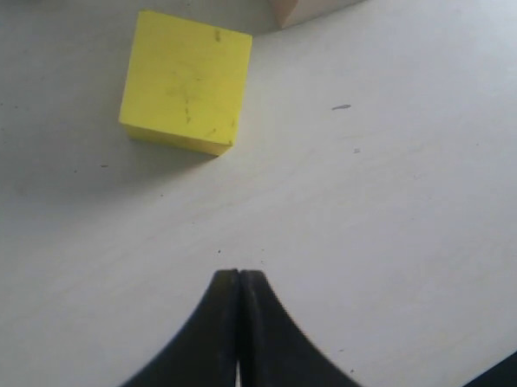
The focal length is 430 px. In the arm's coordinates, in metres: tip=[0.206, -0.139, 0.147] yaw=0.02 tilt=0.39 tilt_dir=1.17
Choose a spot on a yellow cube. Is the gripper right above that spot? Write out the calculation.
Yellow cube: pixel (186, 65)
Going straight down, the gripper lands at: (199, 234)
Offset right in the picture ≈ -0.011 m
Offset up in the picture ≈ 0.095 m
Picture right, in the arm's axes = (cos(yaw), sin(yaw)) = (cos(0.02), sin(0.02)) = (1.000, 0.020)
Picture up, in the arm's axes = (-sin(yaw), cos(yaw)) = (-0.020, 1.000)
Move = offset right × picture right + offset up × picture up = -0.011 × (1.000, 0.020) + 0.095 × (-0.020, 1.000) = (-0.013, 0.095) m
New position = tip + move = (0.206, -0.139) + (-0.013, 0.095) = (0.193, -0.044) m
Length of the move = √((-0.013)² + 0.095²) = 0.096 m
Lined up (within 0.02 m)? 0.096 ≥ 0.02, so no
